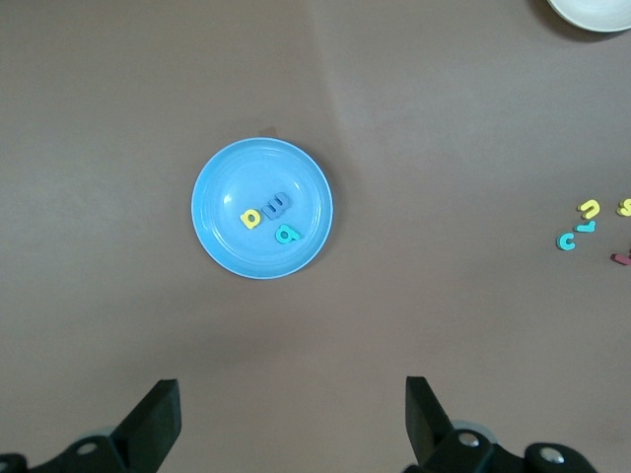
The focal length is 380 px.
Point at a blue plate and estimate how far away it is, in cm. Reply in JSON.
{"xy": [257, 172], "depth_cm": 54.5}
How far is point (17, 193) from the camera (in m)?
0.558
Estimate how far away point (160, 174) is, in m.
0.553
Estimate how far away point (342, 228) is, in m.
0.561
